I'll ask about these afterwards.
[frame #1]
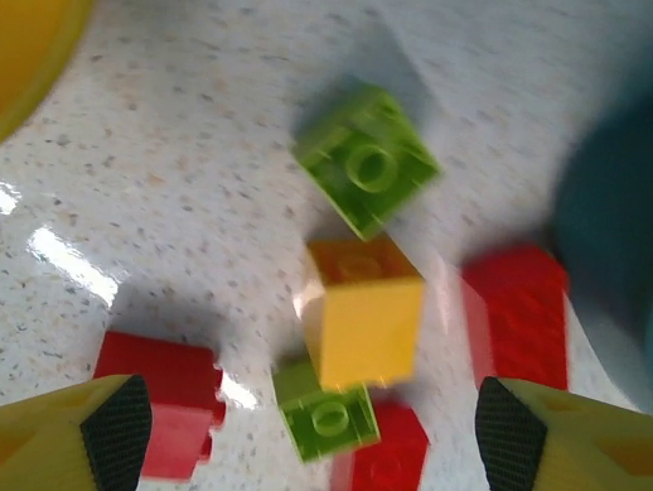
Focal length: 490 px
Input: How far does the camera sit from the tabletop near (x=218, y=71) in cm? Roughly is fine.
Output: 14 cm
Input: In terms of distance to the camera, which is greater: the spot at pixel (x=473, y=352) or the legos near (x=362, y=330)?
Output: the spot at pixel (x=473, y=352)
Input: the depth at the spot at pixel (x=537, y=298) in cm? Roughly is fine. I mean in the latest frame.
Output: 18 cm
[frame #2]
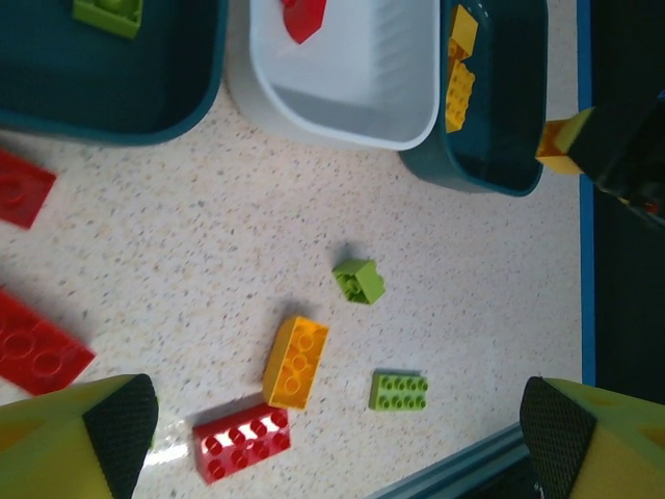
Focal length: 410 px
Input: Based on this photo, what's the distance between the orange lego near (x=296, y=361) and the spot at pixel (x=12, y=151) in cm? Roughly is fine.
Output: 21 cm
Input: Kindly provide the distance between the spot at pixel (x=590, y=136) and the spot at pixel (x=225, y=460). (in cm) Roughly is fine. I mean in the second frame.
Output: 33 cm
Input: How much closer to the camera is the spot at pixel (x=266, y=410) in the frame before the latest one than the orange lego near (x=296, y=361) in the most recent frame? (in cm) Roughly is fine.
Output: 10 cm
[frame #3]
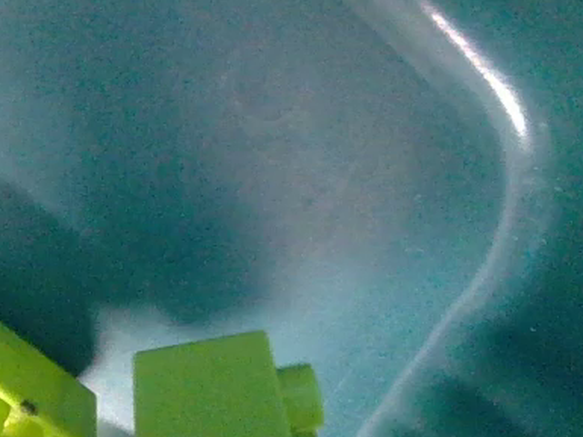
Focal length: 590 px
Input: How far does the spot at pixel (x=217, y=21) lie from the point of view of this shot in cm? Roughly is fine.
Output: 10 cm
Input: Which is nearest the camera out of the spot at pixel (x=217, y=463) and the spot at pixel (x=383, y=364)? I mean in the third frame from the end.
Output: the spot at pixel (x=383, y=364)
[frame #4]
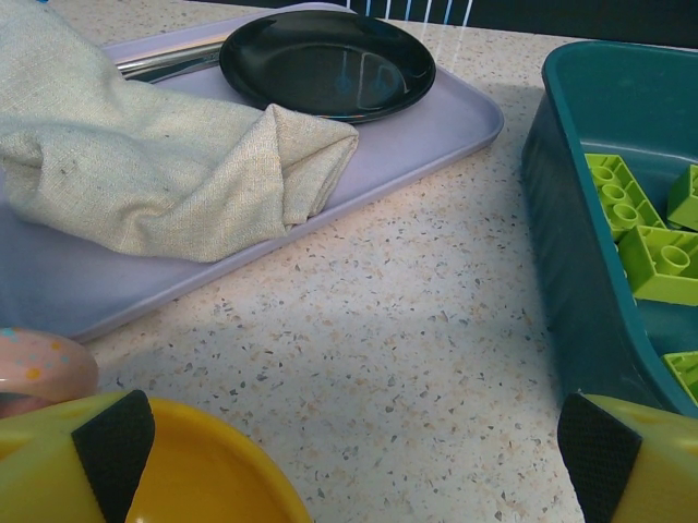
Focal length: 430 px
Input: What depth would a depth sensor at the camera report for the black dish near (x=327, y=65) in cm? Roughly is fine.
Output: 31 cm
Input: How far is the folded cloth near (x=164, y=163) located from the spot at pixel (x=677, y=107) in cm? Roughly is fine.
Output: 30 cm
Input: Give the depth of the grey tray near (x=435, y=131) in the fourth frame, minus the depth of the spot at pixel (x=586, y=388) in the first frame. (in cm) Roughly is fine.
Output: 4 cm
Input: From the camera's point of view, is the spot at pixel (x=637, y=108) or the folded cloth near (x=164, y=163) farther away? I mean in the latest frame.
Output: the spot at pixel (x=637, y=108)
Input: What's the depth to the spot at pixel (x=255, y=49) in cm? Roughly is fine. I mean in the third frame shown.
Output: 11 cm
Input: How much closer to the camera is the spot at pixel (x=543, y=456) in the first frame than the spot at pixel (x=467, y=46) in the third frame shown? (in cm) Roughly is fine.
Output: 4 cm
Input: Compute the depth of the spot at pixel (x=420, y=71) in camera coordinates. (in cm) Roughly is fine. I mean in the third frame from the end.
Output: 33 cm
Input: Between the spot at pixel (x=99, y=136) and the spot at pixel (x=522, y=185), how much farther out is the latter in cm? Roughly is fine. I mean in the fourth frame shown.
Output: 6 cm
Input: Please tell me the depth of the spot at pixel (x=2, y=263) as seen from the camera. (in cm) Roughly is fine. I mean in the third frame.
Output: 10 cm
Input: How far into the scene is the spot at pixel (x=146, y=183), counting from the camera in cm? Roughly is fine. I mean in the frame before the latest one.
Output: 10 cm
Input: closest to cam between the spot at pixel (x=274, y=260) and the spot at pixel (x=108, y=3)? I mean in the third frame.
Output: the spot at pixel (x=108, y=3)
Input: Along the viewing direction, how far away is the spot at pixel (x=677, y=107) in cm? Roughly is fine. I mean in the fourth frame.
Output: 26 cm
